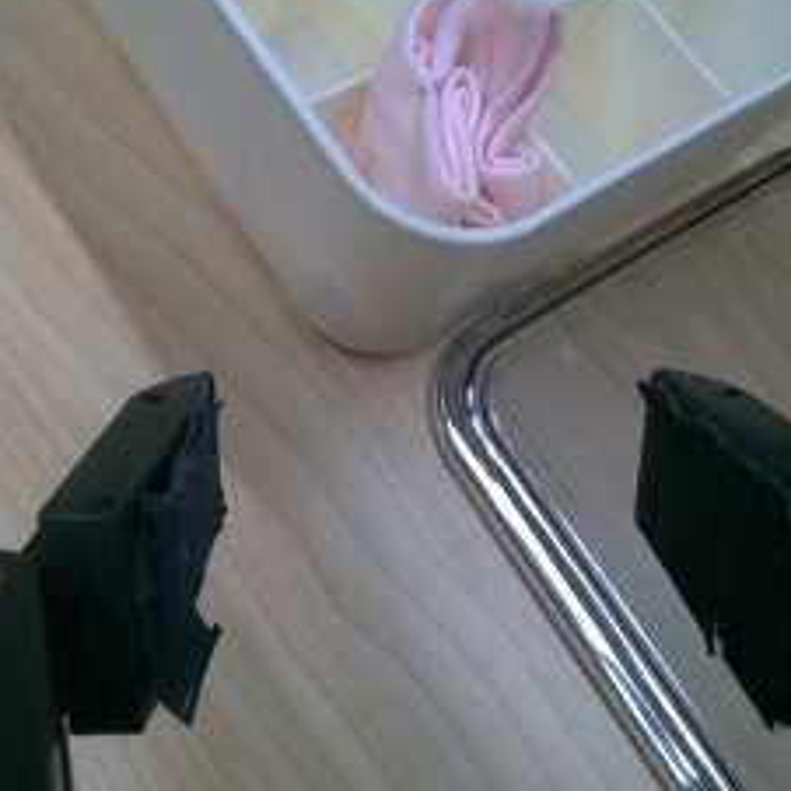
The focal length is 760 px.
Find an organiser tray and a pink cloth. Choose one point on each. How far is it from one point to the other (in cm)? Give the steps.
Organiser tray: pixel (782, 292), depth ≈ 25.5 cm
Pink cloth: pixel (446, 159), depth ≈ 17.2 cm
Offset in the image plane ≈ 12.4 cm
Depth offset = 25.5 - 17.2 = 8.3 cm
Straight-line distance = √(offset in the image plane² + depth offset²) = √(12.4² + 8.3²) = 14.9 cm
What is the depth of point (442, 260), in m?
0.149
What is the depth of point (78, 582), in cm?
6.7
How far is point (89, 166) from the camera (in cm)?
21.5
